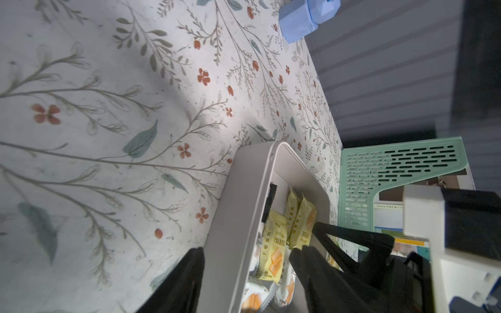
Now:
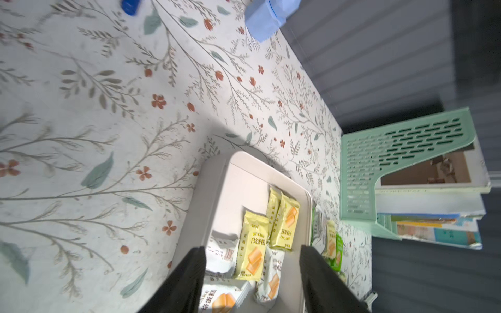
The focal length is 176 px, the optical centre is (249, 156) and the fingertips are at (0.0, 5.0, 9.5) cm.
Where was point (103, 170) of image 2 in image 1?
[146, 138]
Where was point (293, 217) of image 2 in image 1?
[312, 220]
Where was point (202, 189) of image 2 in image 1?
[237, 178]
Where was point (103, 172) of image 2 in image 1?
[146, 141]
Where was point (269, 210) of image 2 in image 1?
[288, 211]
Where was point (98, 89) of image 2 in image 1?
[150, 48]
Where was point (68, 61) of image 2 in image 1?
[124, 8]
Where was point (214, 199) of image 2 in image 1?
[261, 187]
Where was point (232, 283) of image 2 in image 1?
[261, 283]
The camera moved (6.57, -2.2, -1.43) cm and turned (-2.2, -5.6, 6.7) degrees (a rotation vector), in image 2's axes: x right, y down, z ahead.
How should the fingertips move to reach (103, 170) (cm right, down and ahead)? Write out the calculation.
Match in image 1: (146, 138)
Lens distortion: small
With the camera's turn undone = (146, 138) rotated by (2.2, 5.6, -6.7) degrees = (166, 143)
Disparity in x = 166 − 103 = 63 px
Pixels from centre = 166 − 249 = -83 px
Depth = (focal length × move right − pixels from centre × move ahead) ÷ disparity = (176 × 6.57 − (-83) × (-1.43)) ÷ 63 = (1156.32 − 118.69) ÷ 63 = 1037.63 ÷ 63 = 16.5 cm
Right of the camera ≈ -13.8 cm
Down from the camera ≈ 1.2 cm
Offset = (right, down, depth) − fingertips = (-13.8, 1.2, 16.5) − (0.0, 5.0, 9.5) = (-13.8, -3.8, 7.0) cm
Between the fingers? no
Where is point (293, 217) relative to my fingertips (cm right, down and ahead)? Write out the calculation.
Match in image 1: (312, 220)
Lens distortion: small
With the camera's turn undone = (312, 220) rotated by (2.2, 5.6, -6.7) degrees = (338, 206)
Disparity in x = 338 − 293 = 45 px
Pixels from centre = 338 − 249 = 89 px
Depth = (focal length × move right − pixels from centre × move ahead) ÷ disparity = (176 × 6.57 − 89 × (-1.43)) ÷ 45 = (1156.32 − (-127.27)) ÷ 45 = 1283.59 ÷ 45 = 28.5 cm
Right of the camera ≈ 7.1 cm
Down from the camera ≈ 9.2 cm
Offset = (right, down, depth) − fingertips = (7.1, 9.2, 28.5) − (0.0, 5.0, 9.5) = (7.1, 4.2, 19.0) cm
Between the fingers? no
